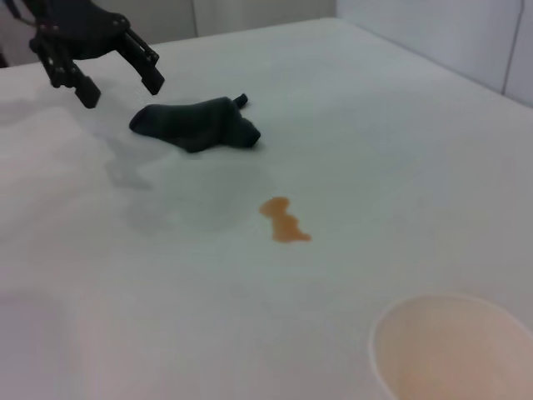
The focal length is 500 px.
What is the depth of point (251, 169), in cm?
47.8
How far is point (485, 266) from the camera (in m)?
0.362
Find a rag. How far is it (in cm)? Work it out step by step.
Pixel: (197, 124)
Edge pixels: (191, 104), (197, 152)
Span in the image = sqrt((197 - 191)^2 + (152 - 104)^2) = 48 px
Physical span: about 4.9 cm
Depth = focal length * physical span / span in the image = 500 * 4.9 / 48 = 51.0 cm
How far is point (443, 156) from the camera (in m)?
0.490
